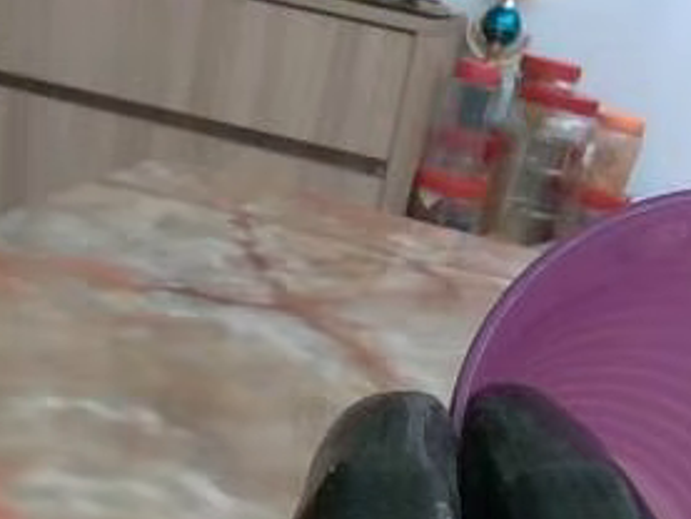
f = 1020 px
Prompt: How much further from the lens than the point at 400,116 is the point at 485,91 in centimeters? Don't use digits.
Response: Twenty-one centimetres.

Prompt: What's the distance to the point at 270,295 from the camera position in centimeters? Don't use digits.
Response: Sixty-four centimetres.

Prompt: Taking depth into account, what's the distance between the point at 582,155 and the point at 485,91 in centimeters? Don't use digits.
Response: Seventeen centimetres.

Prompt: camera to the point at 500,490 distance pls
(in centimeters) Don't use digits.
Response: Eight centimetres.

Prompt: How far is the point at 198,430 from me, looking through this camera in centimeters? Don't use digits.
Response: Forty-four centimetres.

